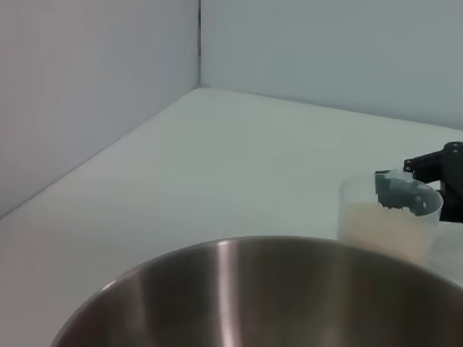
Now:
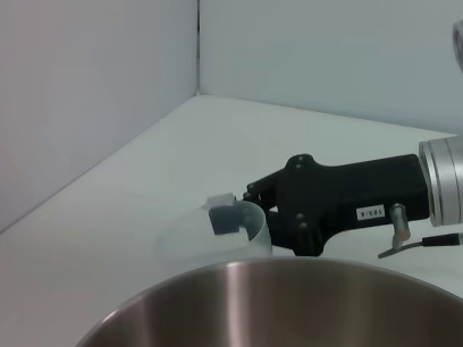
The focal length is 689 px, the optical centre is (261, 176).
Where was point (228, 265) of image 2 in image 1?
[221, 242]
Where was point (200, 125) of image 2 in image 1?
[200, 117]
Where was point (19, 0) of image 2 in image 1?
out of view
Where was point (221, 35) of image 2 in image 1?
[222, 29]
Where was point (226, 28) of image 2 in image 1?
[226, 23]
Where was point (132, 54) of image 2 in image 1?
[134, 46]
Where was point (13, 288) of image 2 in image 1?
[15, 268]
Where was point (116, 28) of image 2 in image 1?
[118, 20]
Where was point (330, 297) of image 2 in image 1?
[319, 274]
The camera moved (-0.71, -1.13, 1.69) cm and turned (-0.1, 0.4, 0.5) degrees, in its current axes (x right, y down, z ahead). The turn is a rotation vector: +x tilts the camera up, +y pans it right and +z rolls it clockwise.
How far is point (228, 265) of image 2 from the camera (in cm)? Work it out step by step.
In image 1: (221, 242)
Lens distortion: small
With the camera's turn undone = (221, 242) rotated by (0.1, -0.4, -0.5) degrees = (217, 241)
Parallax in y = 241 - 265 = -24 px
Pixels from centre = 241 - 176 = 65 px
Depth = (focal length * move down - pixels from centre * move ahead) / parallax = (689 * (-1.13) - 65 * 1.69) / (-24) = (-778.57 - 109.85) / (-24) = -888.42 / (-24) = 37.0 cm
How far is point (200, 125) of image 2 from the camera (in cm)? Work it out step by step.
In image 1: (200, 117)
Lens distortion: small
With the camera's turn undone = (200, 117) rotated by (0.1, -0.4, -0.5) degrees = (195, 116)
Parallax in y = 116 - 125 = -9 px, too small to triangulate
Estimated depth ~ 77.9 cm
